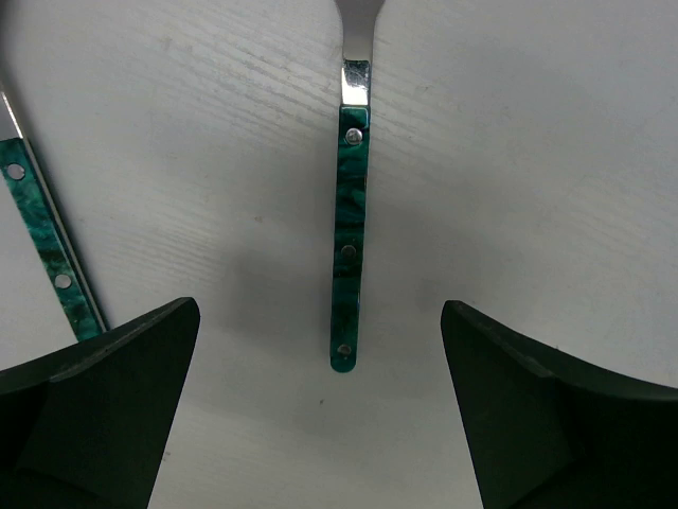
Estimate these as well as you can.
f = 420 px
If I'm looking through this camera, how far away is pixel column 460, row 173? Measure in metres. 0.173
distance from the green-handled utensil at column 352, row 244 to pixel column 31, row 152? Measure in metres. 0.132
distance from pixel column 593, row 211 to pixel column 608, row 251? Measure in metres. 0.021
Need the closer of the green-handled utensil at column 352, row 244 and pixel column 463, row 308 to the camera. pixel column 463, row 308
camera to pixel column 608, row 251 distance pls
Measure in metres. 0.185
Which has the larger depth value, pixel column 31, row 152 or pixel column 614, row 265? pixel column 614, row 265
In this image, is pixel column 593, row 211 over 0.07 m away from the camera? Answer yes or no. Yes
